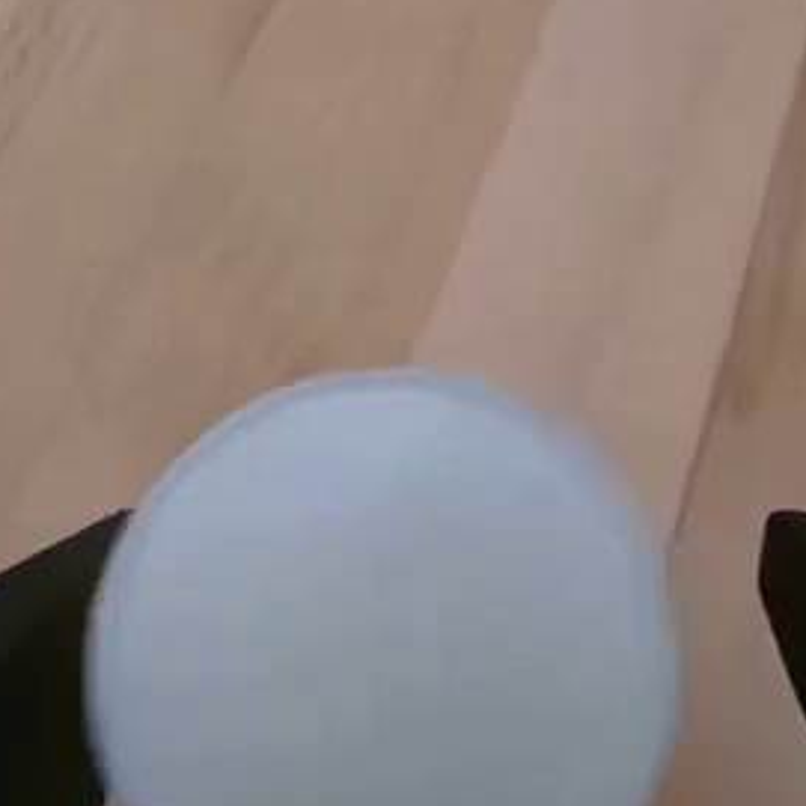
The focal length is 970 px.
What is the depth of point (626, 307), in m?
0.162
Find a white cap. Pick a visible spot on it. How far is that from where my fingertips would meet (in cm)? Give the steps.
Where the fingertips would meet: pixel (476, 543), depth ≈ 10.9 cm
White cap: pixel (385, 640), depth ≈ 7.6 cm
Forward = object depth - fingertip depth = 7.6 - 10.9 = -3.3 cm
Right of the fingertips ≈ -1.0 cm
Down from the fingertips ≈ 0.2 cm
Straight-line distance = √(forward² + right² + down²) = √((-3.3)² + (-1.0)² + 0.2²) = 3.5 cm
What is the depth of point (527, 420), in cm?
8.2
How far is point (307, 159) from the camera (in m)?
0.167
